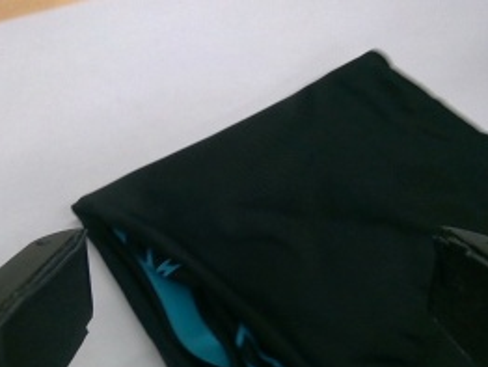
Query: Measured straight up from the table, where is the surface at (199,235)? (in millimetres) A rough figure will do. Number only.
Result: 24
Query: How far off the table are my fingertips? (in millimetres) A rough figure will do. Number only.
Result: 65
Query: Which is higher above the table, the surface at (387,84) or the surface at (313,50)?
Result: surface at (387,84)
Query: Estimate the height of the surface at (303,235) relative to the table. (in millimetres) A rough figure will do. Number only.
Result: 22
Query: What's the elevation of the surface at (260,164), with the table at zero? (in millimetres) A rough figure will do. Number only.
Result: 16
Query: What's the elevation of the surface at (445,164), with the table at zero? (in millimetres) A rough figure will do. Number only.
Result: 25
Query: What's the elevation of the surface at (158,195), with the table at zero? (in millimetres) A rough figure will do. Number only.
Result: 20
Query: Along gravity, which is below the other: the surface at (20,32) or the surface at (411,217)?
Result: surface at (20,32)
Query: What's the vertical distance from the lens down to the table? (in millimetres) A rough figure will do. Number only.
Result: 164
